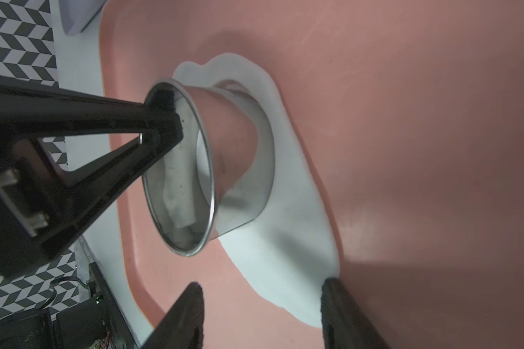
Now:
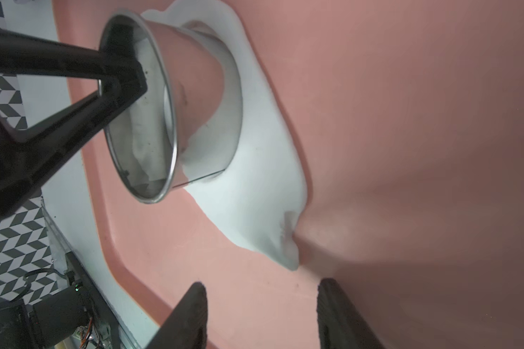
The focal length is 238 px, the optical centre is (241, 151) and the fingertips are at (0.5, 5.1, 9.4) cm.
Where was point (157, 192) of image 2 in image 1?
[191, 247]
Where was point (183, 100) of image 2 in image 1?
[221, 168]
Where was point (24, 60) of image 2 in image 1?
[82, 122]
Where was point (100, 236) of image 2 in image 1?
[124, 257]
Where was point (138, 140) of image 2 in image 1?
[170, 185]
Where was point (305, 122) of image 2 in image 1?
[339, 192]
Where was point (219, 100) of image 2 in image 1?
[252, 160]
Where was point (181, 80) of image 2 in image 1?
[220, 150]
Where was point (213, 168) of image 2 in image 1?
[242, 220]
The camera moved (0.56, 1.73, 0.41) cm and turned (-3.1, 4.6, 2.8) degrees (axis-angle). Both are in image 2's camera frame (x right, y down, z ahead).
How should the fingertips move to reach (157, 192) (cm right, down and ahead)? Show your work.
In image 1: (191, 247)
Lens distortion: small, but non-square pixels can throw off triangulation
Depth by eye ≈ 9.5 cm
Right of the camera = (x - centre x) * depth / focal length = (157 - 241) * 9.5 / 238 = -3.4 cm
Down from the camera = (y - centre y) * depth / focal length = (192 - 151) * 9.5 / 238 = 1.6 cm
Offset = (right, down, depth) - fingertips = (-3.4, 1.6, 9.5) - (0.5, 5.1, 9.4) = (-3.9, -3.5, 0.1) cm
Between the fingers? no
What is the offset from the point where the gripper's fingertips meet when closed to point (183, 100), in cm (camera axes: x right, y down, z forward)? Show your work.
In image 1: (221, 168)
Lens distortion: small, but non-square pixels can throw off triangulation
Depth by eye ≈ 7.8 cm
Right of the camera = (x - centre x) * depth / focal length = (183 - 241) * 7.8 / 238 = -1.9 cm
Down from the camera = (y - centre y) * depth / focal length = (100 - 151) * 7.8 / 238 = -1.7 cm
Offset = (right, down, depth) - fingertips = (-1.9, -1.7, 7.8) - (0.5, 5.1, 9.4) = (-2.4, -6.8, -1.6) cm
Between the fingers? no
